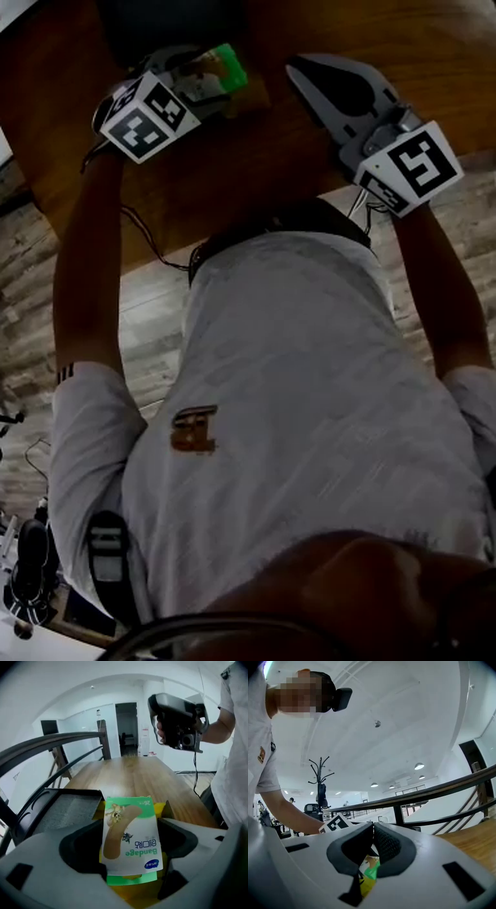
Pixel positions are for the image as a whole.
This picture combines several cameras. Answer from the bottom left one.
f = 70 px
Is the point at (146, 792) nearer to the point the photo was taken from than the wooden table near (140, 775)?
Yes.

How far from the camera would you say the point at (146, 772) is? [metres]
0.35 m.

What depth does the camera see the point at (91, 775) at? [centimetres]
40 cm.

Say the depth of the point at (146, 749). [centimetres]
273 cm.

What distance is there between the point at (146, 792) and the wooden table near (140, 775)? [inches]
5 in.

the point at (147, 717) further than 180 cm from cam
Yes.

